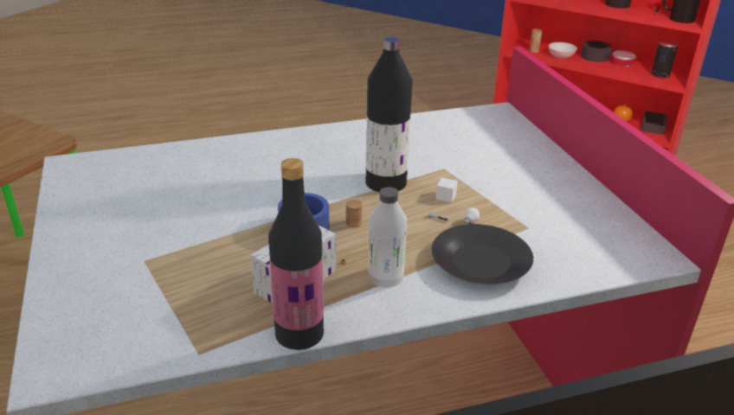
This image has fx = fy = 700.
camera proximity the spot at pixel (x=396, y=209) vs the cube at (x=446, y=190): the spot at pixel (x=396, y=209)
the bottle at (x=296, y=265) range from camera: 0.98 m
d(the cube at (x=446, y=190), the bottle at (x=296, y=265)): 0.52 m
